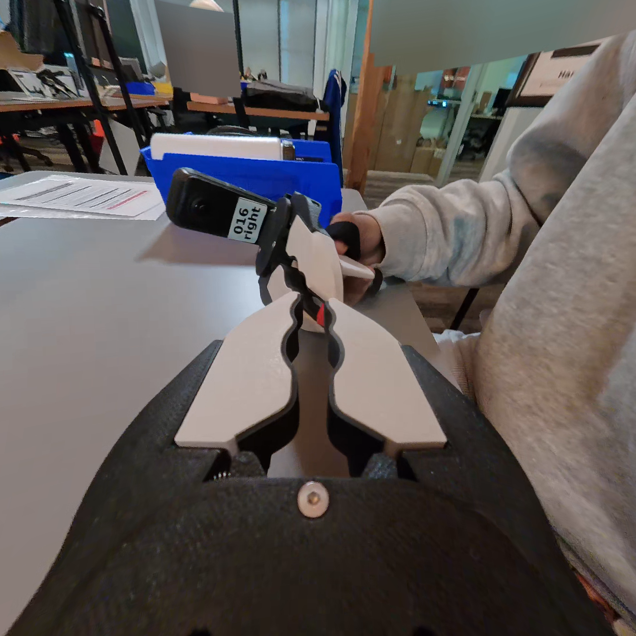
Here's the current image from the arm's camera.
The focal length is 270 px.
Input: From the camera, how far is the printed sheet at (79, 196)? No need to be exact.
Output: 50 centimetres
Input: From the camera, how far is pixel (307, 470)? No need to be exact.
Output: 17 centimetres
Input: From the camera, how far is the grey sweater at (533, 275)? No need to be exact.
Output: 24 centimetres
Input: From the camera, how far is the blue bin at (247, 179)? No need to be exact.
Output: 40 centimetres
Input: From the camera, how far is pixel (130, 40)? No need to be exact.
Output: 401 centimetres
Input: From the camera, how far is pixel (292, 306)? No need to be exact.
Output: 12 centimetres
